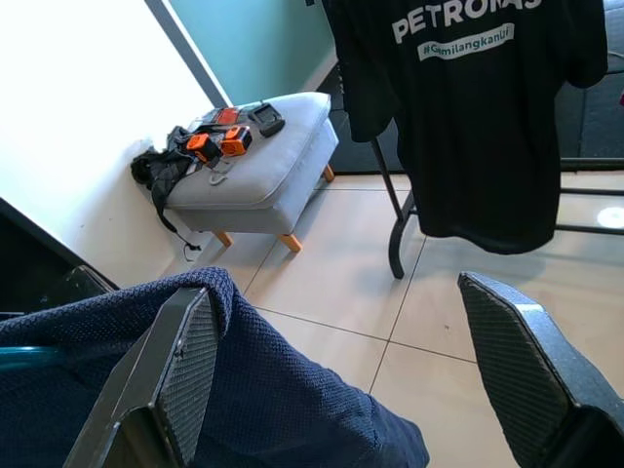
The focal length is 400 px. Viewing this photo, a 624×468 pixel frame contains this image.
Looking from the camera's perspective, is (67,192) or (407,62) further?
(67,192)

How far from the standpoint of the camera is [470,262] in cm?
101.8

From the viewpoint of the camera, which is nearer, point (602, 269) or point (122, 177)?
point (602, 269)

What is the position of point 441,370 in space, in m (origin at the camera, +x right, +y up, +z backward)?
(0.293, -0.320, -0.881)

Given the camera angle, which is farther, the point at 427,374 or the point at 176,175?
the point at 176,175

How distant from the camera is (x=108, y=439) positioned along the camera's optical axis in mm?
61

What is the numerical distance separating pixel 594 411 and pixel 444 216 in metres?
0.820

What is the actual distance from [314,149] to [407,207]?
374 mm

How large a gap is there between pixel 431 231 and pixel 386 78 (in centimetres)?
36.8

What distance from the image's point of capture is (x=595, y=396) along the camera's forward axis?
6.5 centimetres

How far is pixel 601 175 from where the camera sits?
0.995m

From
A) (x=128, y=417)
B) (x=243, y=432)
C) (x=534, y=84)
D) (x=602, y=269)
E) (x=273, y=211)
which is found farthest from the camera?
(x=273, y=211)

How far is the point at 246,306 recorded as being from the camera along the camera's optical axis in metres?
0.119

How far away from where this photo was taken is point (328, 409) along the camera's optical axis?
0.143 metres

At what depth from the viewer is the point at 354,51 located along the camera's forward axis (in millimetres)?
624

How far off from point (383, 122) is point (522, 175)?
276mm

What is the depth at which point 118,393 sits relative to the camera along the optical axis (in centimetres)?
6.8

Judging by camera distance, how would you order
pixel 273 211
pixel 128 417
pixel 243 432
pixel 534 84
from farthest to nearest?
1. pixel 273 211
2. pixel 534 84
3. pixel 243 432
4. pixel 128 417

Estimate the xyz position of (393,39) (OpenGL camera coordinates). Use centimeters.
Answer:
(13.0, 29.4, -61.9)

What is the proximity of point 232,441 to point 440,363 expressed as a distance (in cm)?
84.6

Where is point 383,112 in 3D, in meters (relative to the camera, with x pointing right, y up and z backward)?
(0.127, 0.198, -0.684)

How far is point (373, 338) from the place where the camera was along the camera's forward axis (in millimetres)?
1001

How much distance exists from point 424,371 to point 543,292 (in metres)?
0.322
